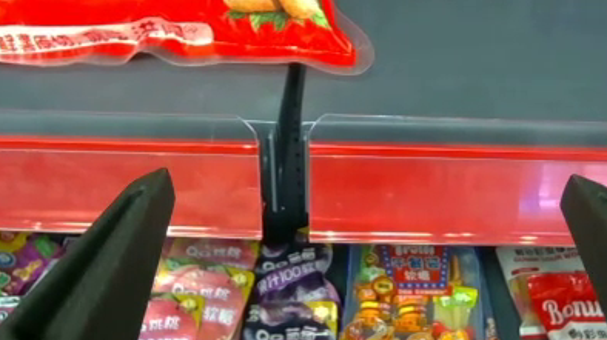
Input: what is distance of the red strip seen at [458, 180] to the camera
A rough figure will do.
Output: 217 mm
Input: Please report the distance between the lens and the spot at pixel [228, 97]. A rough figure will do.
Output: 230 mm
Input: The spot at pixel [533, 30] — depth? A rough figure will do.
Output: 261 mm
